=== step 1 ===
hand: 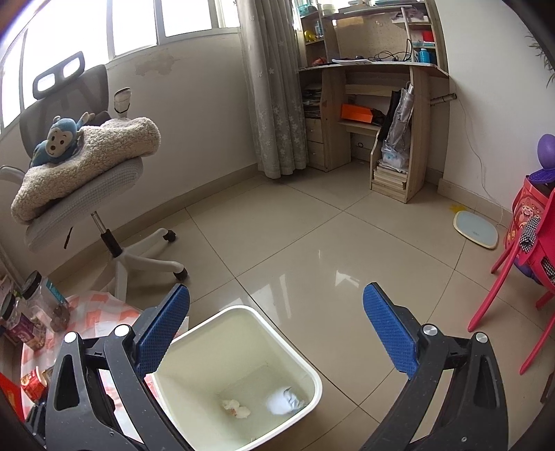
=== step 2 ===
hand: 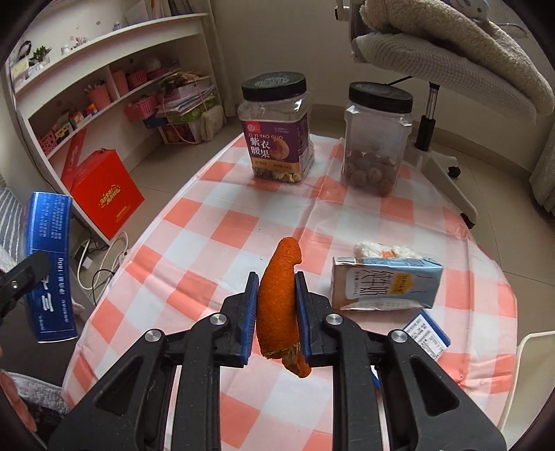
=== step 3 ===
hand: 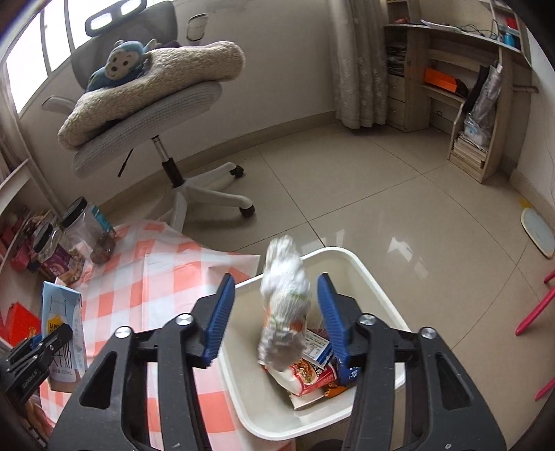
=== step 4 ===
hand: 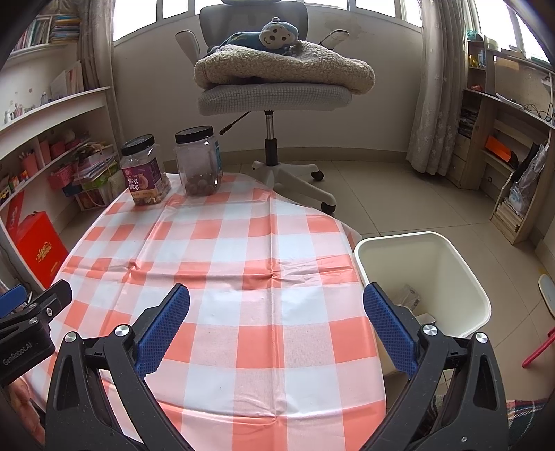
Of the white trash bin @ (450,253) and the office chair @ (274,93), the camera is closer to the white trash bin.
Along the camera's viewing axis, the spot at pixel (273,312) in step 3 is 12.3 centimeters out.
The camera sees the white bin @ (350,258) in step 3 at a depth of 29.2 centimeters.
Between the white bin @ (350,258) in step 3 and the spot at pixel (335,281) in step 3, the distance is 6.1 centimeters.
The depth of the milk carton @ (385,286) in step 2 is 19.0 centimeters.
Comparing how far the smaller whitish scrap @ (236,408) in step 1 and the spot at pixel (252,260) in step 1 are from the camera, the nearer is the smaller whitish scrap @ (236,408) in step 1.
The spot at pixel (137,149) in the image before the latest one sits 101.7 centimeters from the camera.
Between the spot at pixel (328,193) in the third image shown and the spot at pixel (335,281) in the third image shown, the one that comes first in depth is the spot at pixel (335,281) in the third image shown.
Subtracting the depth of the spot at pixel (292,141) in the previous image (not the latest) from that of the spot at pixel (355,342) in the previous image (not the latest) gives -112.9 centimeters.
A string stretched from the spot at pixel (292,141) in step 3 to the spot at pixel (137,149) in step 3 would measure 94.2 centimeters.
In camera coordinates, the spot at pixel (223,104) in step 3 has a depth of 104.2 centimeters.
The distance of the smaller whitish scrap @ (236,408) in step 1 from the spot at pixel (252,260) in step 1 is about 55.1 centimeters.
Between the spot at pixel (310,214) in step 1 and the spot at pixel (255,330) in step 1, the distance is 73.5 centimeters.
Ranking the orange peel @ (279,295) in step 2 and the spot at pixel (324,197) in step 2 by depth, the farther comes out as the spot at pixel (324,197) in step 2.
